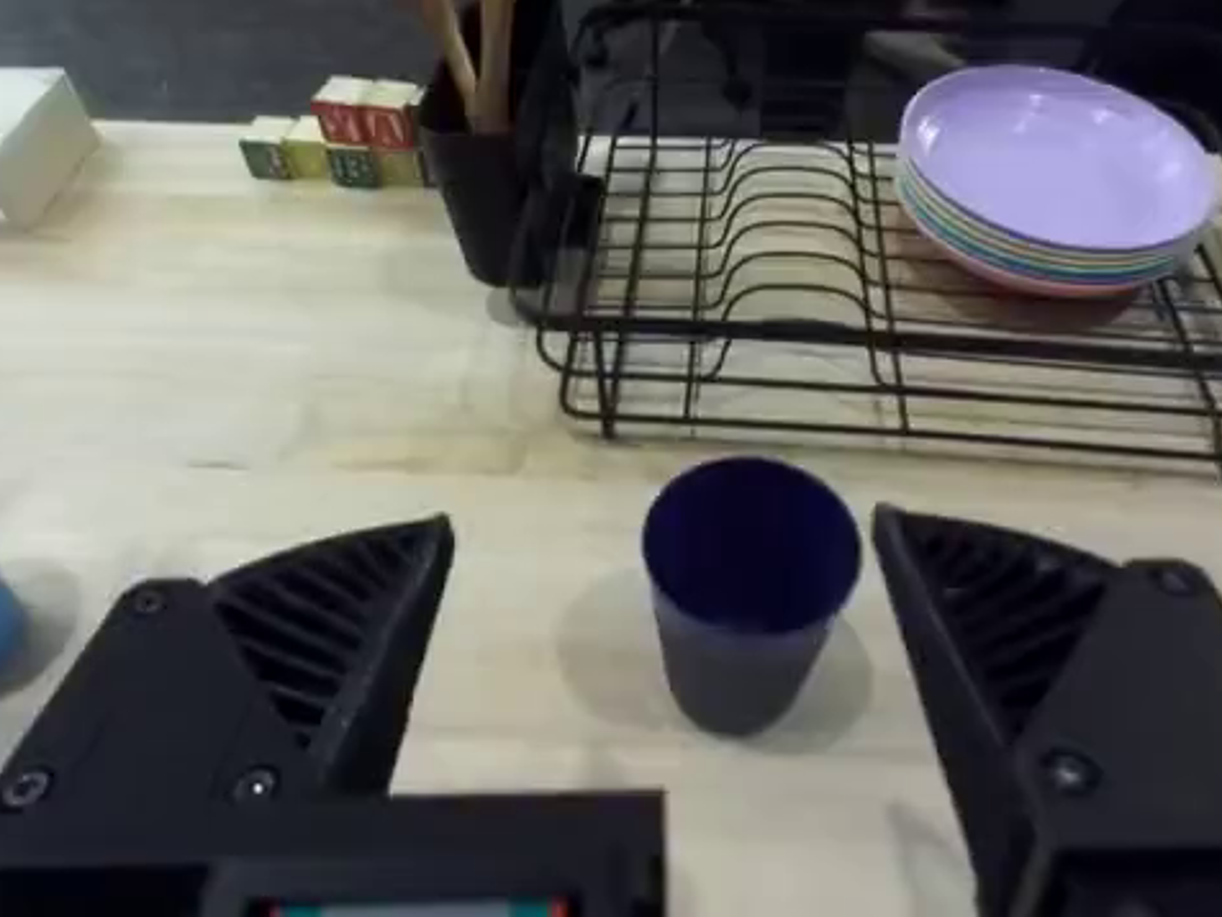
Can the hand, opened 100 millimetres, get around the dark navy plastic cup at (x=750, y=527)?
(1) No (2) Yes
(2) Yes
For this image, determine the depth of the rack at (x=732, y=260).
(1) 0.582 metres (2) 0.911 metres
(1) 0.582 metres
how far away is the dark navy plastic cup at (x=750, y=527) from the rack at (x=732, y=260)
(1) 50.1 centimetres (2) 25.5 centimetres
(2) 25.5 centimetres
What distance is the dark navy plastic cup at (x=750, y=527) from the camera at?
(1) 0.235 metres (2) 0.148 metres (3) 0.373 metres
(3) 0.373 metres
